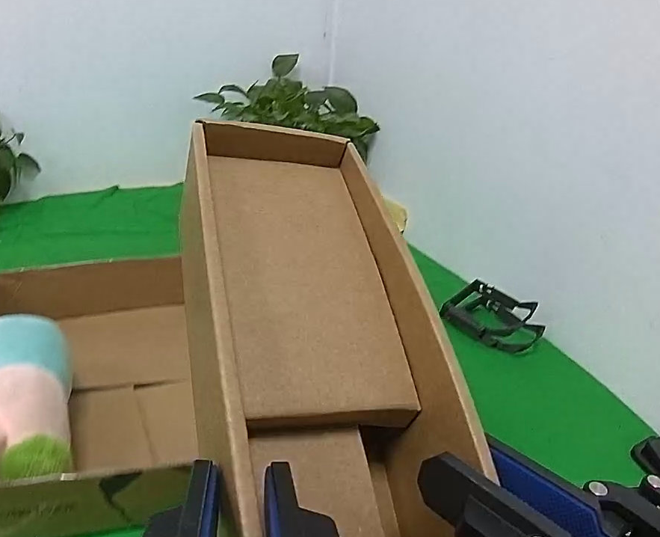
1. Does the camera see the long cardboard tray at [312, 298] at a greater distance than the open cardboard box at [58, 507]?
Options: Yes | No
No
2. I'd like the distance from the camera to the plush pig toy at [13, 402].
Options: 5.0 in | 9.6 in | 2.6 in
9.6 in
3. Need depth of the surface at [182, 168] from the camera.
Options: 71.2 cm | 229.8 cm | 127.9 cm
127.9 cm
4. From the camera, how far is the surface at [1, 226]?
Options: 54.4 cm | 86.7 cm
86.7 cm
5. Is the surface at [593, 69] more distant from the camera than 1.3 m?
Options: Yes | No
No
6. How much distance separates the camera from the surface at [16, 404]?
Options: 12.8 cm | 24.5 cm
24.5 cm
